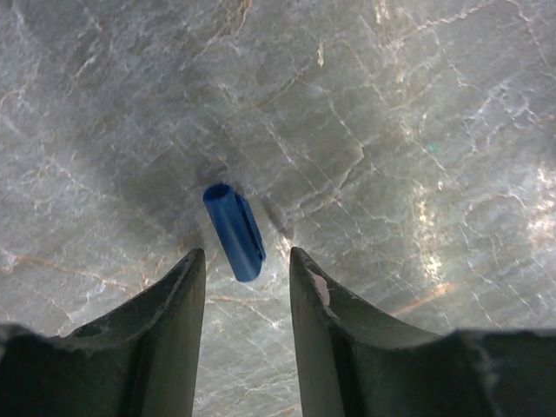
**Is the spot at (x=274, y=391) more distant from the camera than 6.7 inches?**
Yes

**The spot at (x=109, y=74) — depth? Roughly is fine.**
11 centimetres

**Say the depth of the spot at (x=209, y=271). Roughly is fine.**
16 centimetres

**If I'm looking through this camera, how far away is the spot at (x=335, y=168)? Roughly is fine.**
14 centimetres

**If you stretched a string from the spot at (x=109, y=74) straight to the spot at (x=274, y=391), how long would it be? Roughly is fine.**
19 centimetres

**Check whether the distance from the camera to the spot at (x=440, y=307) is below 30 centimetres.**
Yes

